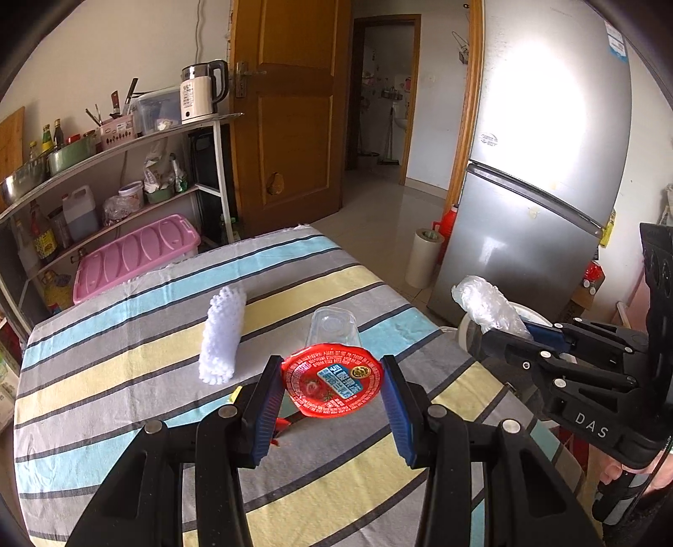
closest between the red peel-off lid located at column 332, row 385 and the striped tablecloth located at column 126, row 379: The red peel-off lid.
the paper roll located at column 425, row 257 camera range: 1035 mm.
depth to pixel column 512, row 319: 139 mm.
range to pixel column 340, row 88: 1171 mm.
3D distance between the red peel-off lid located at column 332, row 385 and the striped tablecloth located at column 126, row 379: 241 mm.
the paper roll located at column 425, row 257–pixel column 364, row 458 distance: 978 mm.
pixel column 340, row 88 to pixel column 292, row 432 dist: 1658 mm.
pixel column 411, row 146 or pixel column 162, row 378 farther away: Pixel column 411, row 146.
